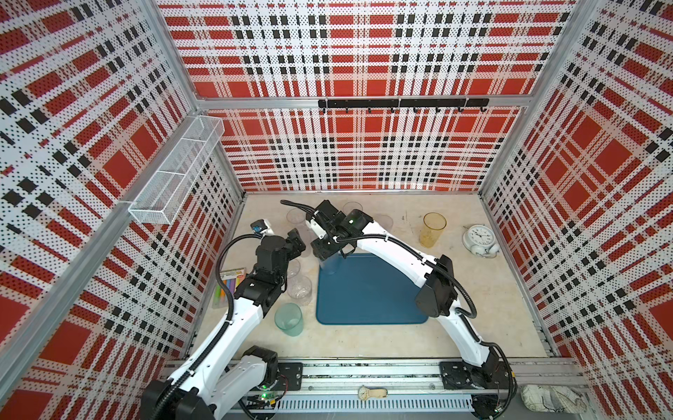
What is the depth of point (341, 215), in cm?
67.3
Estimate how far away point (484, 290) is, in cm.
92.4
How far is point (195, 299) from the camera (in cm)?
92.5
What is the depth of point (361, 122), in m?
1.003
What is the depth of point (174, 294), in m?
0.818
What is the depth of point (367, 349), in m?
0.804
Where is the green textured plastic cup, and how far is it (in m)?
(289, 320), 0.849 m
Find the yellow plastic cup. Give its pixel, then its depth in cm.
(433, 225), 93.3 cm
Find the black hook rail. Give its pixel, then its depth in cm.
(344, 103), 89.7 cm
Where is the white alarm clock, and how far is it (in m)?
(479, 239), 1.009 m
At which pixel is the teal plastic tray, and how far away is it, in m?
(352, 289), 0.911 m
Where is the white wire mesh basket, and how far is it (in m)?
(166, 191), 0.715 m
